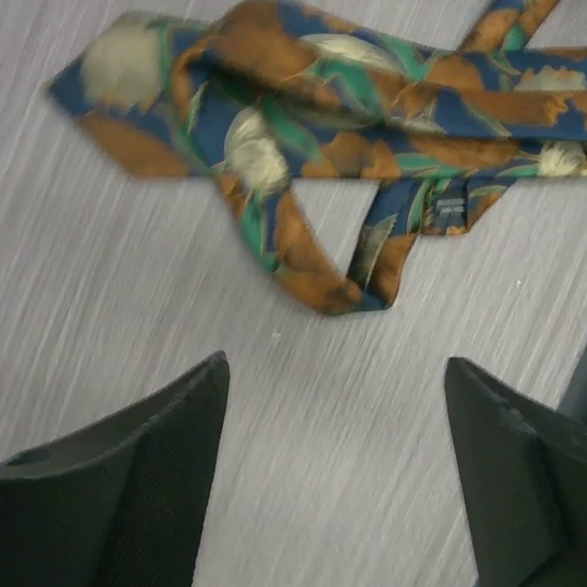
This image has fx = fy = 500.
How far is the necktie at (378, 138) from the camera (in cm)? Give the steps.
Actual span ≈ 14.0 cm
Opposite edges: (378, 33), (378, 309)
Span in pixels = 309 − 33 = 276 px
Depth = focal length × actual span ÷ span in pixels = 500 × 14.0 ÷ 276 = 25.4 cm
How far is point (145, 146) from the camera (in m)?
0.25
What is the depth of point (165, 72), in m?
0.25
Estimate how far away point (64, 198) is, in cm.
24.7
